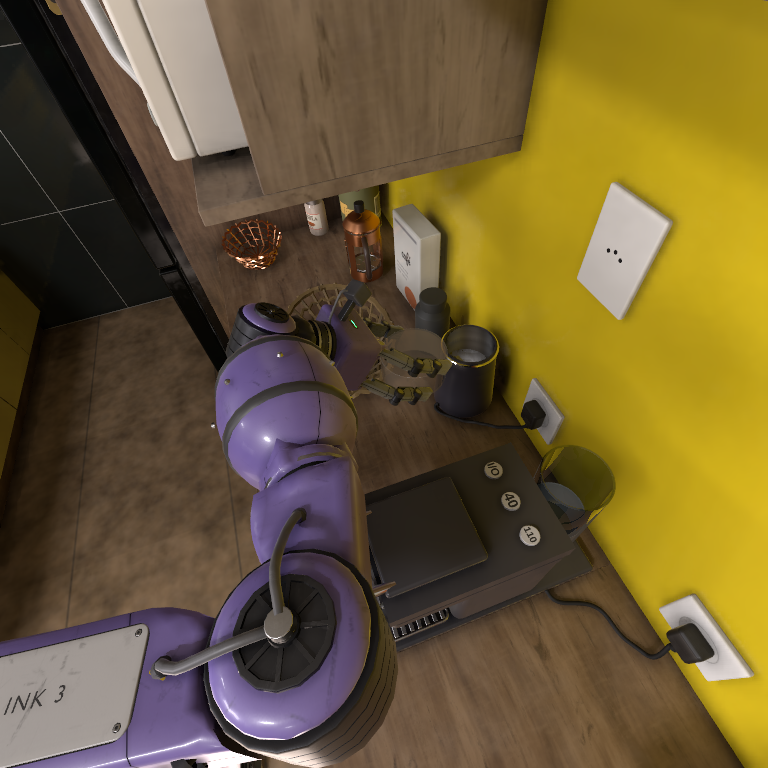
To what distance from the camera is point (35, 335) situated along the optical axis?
2.310m

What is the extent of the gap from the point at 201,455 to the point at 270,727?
5.922 ft

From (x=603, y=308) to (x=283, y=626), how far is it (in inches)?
18.41

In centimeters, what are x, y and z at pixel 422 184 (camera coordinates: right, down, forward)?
(8.3, -42.8, 91.5)

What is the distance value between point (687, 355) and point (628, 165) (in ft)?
0.623

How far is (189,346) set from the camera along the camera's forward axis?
7.375 feet

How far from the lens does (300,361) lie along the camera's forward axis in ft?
1.219

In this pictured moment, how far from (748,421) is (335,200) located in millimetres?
1131

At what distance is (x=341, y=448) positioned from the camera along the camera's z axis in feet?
1.163

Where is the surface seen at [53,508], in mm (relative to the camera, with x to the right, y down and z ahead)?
(-1346, 507, 1735)

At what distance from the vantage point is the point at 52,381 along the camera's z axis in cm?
216.1

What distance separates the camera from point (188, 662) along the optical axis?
0.219 metres

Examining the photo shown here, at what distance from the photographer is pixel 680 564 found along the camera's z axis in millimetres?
504

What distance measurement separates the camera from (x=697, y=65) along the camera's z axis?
32.1 cm

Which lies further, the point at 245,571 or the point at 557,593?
the point at 245,571

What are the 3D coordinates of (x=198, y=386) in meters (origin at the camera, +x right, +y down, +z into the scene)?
(-0.904, 0.012, 2.077)

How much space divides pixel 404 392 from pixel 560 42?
16.72 inches

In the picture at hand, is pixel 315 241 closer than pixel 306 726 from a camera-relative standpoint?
No

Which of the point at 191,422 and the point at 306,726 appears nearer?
the point at 306,726

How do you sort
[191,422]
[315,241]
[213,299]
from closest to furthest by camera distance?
[315,241] < [213,299] < [191,422]

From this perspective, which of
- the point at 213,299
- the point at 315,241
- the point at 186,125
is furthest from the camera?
the point at 213,299

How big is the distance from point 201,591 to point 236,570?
0.131m

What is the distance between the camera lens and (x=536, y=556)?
1.508ft
